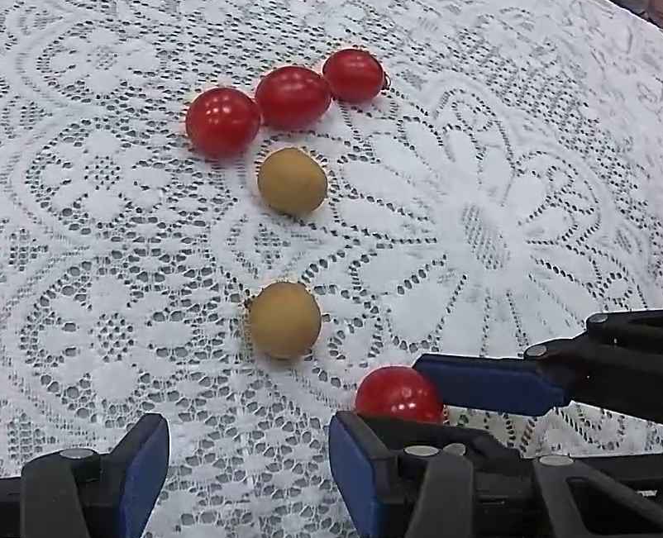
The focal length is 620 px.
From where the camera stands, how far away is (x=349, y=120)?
310mm

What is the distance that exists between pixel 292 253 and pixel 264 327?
0.051m

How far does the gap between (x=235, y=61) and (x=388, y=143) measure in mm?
89

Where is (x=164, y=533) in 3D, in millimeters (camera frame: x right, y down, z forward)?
(-50, 82, 173)

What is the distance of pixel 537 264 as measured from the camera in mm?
301

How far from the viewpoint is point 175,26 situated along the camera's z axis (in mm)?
306

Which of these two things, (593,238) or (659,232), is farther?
(659,232)

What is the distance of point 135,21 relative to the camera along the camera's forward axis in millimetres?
298

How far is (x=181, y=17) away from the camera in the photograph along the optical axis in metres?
0.312

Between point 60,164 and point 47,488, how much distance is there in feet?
0.586

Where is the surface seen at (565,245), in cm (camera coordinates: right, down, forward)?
(12.8, -1.3, 32.0)

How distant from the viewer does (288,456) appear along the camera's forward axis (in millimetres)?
203

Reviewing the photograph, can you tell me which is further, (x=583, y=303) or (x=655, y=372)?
(x=583, y=303)

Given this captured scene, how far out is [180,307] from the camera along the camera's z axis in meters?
0.218

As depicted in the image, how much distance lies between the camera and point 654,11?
191.0cm

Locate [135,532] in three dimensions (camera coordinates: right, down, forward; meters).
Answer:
(-0.034, 0.047, 0.099)

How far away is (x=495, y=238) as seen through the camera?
29.9 cm

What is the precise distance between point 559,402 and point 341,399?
0.259 feet

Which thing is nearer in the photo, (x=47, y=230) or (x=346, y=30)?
(x=47, y=230)

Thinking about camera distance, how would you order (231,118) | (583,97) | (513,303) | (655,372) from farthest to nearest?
1. (583,97)
2. (513,303)
3. (231,118)
4. (655,372)

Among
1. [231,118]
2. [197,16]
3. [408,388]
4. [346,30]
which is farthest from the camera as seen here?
[346,30]

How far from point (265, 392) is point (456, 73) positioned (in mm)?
254
